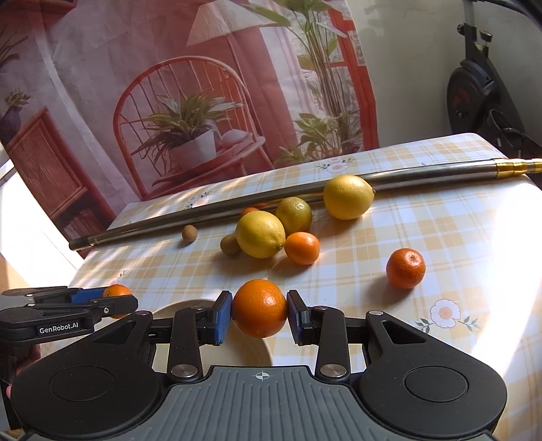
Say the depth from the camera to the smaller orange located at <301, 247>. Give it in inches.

10.6

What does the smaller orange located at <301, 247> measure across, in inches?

1.5

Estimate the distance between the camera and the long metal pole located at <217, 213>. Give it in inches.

15.9

